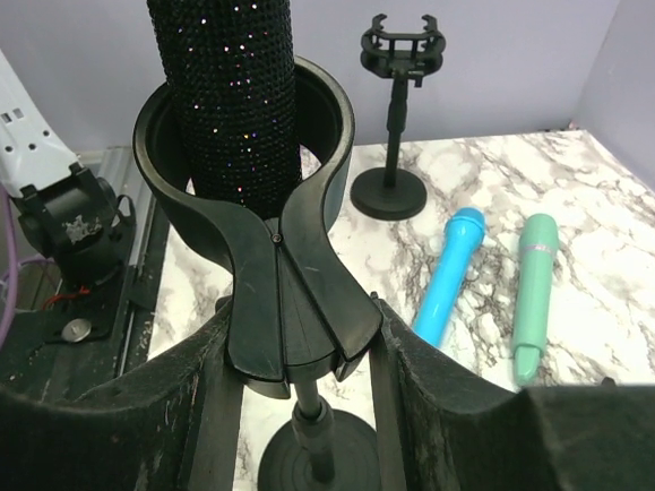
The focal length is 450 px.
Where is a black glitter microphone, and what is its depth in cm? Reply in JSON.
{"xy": [221, 28], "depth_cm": 11.3}
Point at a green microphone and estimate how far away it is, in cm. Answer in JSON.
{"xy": [537, 240], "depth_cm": 52.7}
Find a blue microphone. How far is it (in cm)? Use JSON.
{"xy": [465, 229], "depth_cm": 53.4}
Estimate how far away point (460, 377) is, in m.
0.08
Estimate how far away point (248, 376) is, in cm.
10.6
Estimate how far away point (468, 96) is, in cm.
77.0
